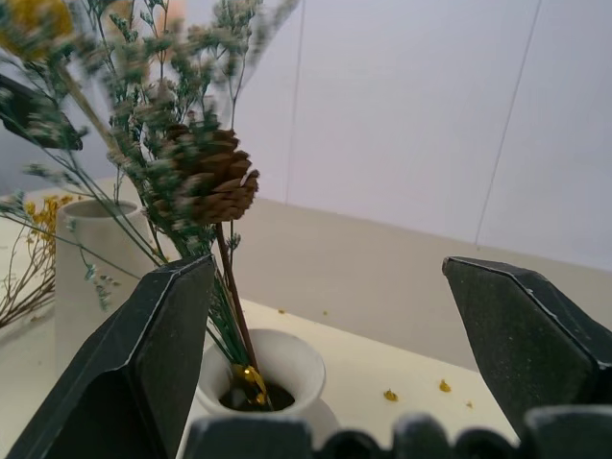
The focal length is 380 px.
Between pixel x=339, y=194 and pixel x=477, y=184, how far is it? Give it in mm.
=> 246 mm
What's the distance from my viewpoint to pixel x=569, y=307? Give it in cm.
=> 6.8 cm
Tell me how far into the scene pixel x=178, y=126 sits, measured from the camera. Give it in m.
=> 0.154 m
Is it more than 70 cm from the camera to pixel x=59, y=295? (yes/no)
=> No
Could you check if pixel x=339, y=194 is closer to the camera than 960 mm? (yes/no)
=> Yes
